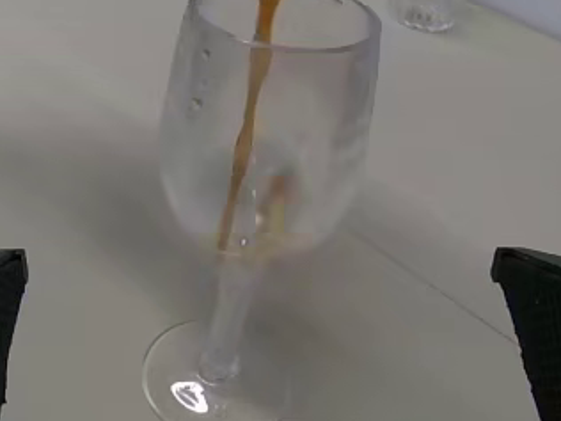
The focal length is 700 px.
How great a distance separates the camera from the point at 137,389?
318 millimetres

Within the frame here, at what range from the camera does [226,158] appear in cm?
21.8

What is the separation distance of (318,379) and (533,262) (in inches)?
10.29

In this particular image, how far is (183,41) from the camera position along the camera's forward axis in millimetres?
211

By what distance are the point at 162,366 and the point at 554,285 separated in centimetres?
26.4

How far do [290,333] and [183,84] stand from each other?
18.5cm

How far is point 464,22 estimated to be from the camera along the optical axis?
29.34 inches

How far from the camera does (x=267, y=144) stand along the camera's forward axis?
0.697 feet

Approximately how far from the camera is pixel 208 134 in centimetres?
21.5

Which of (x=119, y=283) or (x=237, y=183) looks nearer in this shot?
(x=237, y=183)

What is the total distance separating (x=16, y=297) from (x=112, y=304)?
0.265 meters

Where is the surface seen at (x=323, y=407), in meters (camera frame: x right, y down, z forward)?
(0.020, 0.092, 0.335)

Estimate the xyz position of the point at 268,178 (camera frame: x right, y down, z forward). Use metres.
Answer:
(-0.004, -0.010, 0.220)

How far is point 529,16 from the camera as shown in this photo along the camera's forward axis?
2.497ft

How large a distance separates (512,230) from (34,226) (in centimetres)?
30.4

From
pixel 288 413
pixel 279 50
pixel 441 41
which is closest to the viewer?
pixel 279 50

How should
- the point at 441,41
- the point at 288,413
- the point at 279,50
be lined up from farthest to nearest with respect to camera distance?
1. the point at 441,41
2. the point at 288,413
3. the point at 279,50

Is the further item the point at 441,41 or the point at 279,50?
the point at 441,41

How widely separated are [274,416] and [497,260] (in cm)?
23.9

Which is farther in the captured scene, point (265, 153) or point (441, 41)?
point (441, 41)

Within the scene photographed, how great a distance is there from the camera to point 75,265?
36.8cm

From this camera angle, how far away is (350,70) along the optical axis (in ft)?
0.678

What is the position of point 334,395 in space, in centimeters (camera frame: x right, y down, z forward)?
(2.5, 8.8, 34.2)
